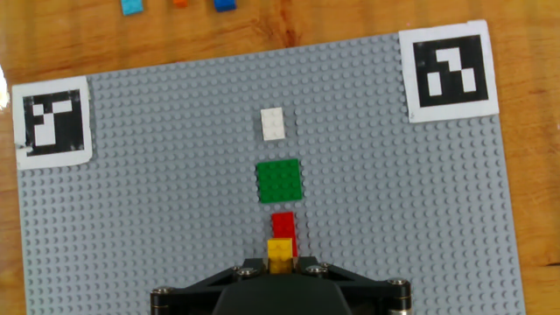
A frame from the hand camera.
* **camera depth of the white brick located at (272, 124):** 30 cm
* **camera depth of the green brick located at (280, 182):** 30 cm
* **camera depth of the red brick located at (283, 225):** 29 cm
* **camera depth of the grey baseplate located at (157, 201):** 31 cm
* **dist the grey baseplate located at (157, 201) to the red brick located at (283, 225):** 10 cm
